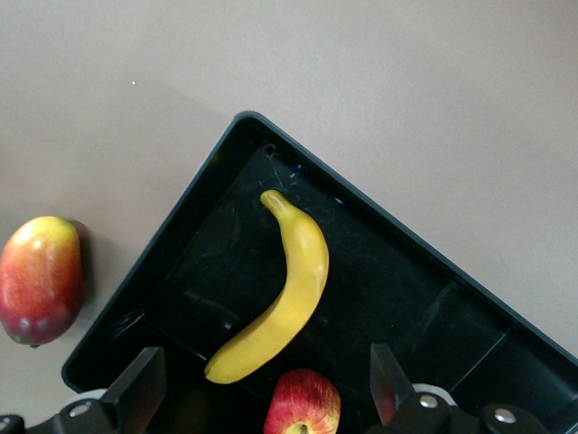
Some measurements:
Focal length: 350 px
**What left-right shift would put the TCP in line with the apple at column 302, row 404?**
Maybe 0.019 m right.

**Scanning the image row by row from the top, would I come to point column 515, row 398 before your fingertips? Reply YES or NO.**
NO.

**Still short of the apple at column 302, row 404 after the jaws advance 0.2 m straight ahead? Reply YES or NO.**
NO.

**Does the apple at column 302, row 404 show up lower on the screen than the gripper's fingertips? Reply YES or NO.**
YES.

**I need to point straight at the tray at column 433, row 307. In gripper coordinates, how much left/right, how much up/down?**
The gripper should go 0.147 m right and 0.037 m down.

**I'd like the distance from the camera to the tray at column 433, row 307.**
Its depth is about 0.337 m.

